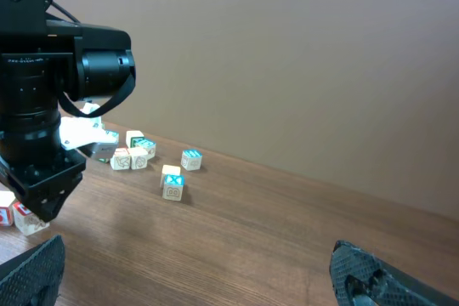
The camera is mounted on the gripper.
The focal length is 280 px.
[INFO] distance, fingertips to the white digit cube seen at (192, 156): 448 millimeters.
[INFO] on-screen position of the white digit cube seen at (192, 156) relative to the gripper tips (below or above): Above.
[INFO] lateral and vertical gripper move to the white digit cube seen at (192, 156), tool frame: 14 millimeters left; 162 millimeters down.
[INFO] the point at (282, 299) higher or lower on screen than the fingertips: Lower.
